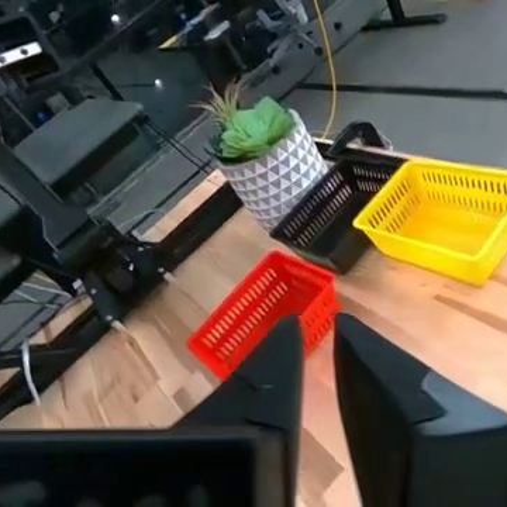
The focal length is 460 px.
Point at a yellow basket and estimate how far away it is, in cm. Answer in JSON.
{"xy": [444, 217], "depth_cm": 53.1}
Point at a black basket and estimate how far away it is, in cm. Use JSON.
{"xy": [316, 231], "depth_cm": 62.5}
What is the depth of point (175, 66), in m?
3.58
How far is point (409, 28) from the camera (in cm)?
336.8
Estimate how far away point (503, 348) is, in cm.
39.3
